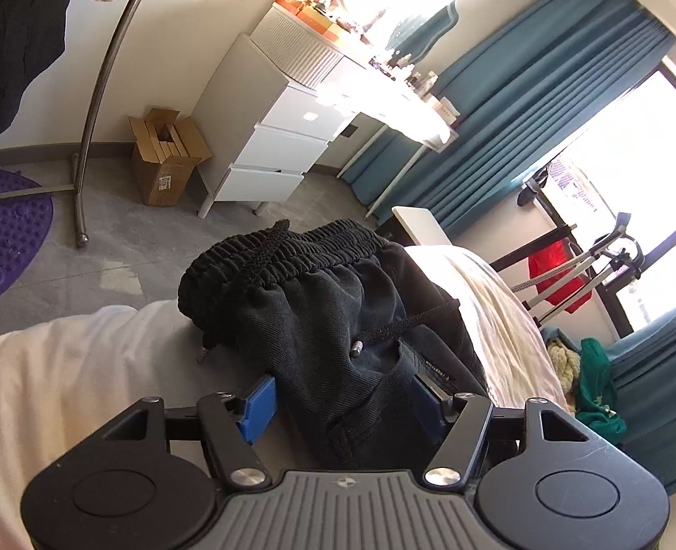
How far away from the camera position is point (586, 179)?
5.038 feet

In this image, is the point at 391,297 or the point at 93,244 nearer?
the point at 391,297

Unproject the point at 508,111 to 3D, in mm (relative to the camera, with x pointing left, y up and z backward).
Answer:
(-941, 937, -1522)

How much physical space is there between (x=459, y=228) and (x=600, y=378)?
1.164m

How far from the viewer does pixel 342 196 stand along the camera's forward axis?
1989 mm

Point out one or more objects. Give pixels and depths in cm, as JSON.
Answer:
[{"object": "white bedsheet", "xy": [67, 360], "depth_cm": 16.4}]

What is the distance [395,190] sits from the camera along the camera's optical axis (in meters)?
1.939

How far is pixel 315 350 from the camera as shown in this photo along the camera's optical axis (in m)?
0.197

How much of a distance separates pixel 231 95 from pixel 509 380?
3.773 ft

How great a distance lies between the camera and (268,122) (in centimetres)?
93.6

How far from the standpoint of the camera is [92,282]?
2.459ft

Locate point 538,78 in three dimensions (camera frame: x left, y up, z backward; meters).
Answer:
(-1.117, 1.152, -1.389)

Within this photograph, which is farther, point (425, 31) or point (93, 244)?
point (425, 31)

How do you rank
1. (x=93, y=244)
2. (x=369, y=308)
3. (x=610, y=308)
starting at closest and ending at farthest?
1. (x=369, y=308)
2. (x=93, y=244)
3. (x=610, y=308)

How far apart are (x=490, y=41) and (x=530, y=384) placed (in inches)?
76.12

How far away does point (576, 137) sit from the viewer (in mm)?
1411

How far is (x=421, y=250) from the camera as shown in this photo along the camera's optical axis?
638mm

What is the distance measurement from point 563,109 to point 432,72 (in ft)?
2.439
